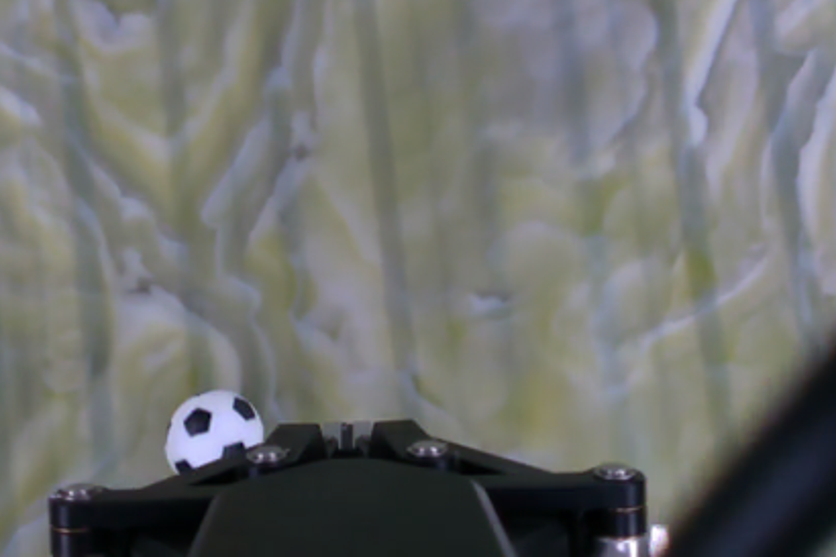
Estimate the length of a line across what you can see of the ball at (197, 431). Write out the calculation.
Physical size ≈ 3.4 cm
Edge pixels: (165, 442), (256, 412)
Size in the image = sqrt((256 - 165)^2 + (442 - 412)^2) = 96 px
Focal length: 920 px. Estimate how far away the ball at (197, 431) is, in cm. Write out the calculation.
Depth = focal length * physical size / size in the image = 920 * 3.4 / 96 = 32.6 cm
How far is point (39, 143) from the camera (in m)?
0.37
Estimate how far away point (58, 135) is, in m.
0.37
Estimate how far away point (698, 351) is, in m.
0.36
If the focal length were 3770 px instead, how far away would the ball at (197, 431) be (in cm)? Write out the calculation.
Depth = focal length * physical size / size in the image = 3770 * 3.4 / 96 = 133.5 cm
